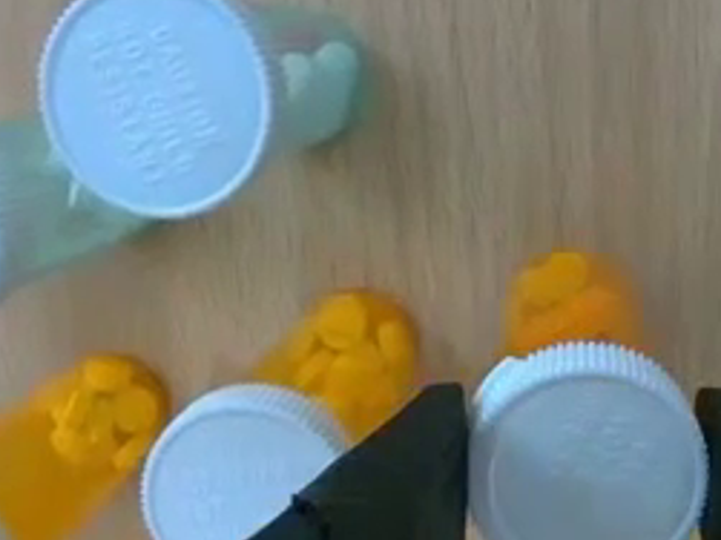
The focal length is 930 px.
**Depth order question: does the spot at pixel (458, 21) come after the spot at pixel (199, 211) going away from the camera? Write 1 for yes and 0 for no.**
1

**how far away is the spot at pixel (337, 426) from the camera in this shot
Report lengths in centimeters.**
12.0

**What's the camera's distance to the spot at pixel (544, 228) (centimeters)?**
16.2

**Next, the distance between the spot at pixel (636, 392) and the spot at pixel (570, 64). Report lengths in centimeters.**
8.0

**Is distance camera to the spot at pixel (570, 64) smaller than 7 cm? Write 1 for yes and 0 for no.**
0

